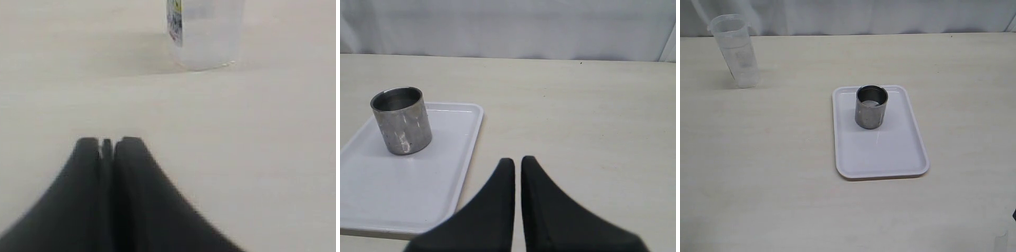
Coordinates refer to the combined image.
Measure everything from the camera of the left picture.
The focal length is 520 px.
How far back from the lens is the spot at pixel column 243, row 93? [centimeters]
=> 45.2 centimeters.
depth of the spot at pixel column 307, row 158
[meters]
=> 0.393 meters.
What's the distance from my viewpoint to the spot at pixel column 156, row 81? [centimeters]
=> 46.4 centimeters.
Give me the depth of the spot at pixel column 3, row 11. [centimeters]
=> 56.7 centimeters.
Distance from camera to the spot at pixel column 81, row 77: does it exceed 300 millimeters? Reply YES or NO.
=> YES.
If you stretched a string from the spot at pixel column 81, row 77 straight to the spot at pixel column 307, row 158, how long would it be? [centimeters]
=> 20.4 centimeters.
